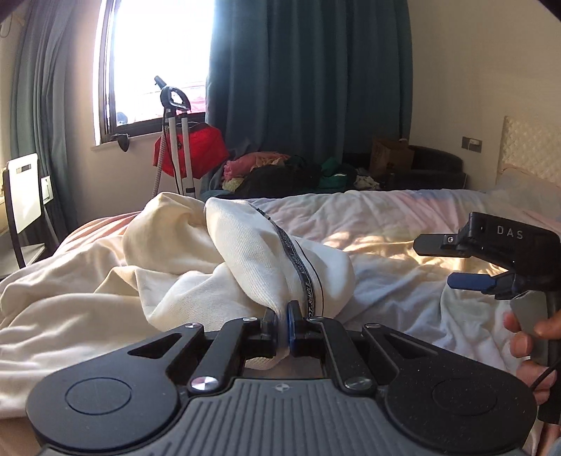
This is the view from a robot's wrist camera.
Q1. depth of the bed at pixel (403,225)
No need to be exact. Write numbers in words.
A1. Two feet

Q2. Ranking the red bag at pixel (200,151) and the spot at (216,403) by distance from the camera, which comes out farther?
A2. The red bag at pixel (200,151)

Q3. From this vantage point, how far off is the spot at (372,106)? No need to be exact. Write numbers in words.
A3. Five feet

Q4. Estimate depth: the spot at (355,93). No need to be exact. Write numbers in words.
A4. Five feet

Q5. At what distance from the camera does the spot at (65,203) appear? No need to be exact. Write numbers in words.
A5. Four feet

